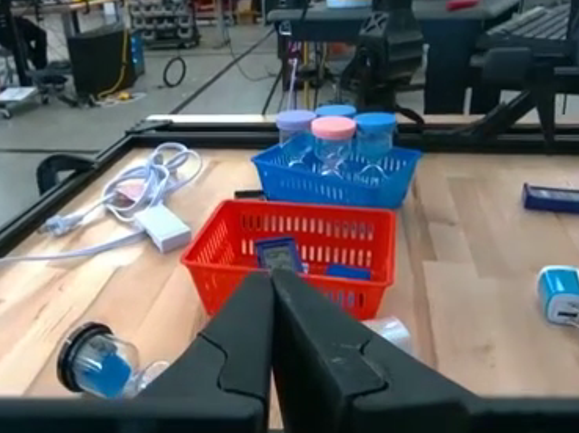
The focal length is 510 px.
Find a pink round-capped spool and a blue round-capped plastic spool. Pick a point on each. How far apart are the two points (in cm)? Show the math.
Pink round-capped spool: at (333, 127), depth ≈ 50.7 cm
Blue round-capped plastic spool: at (562, 289), depth ≈ 36.1 cm
Offset across the image ≈ 19.1 cm
Depth offset = 50.7 - 36.1 = 14.6 cm
Distance = √(offset across the image² + depth offset²) = √(19.1² + 14.6²) = 24.0 cm
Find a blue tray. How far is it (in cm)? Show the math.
Location: (291, 182)
Edge pixels: (259, 176), (411, 178)
Size in the image = √((411 - 259)² + (178 - 176)²) = 152 px
True size ≈ 15.9 cm
Depth = focal length · true size / size in the image = 510 · 15.9 / 152 = 53.3 cm
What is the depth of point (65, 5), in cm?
450.6
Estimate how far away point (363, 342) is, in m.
0.071
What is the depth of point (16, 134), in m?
3.914
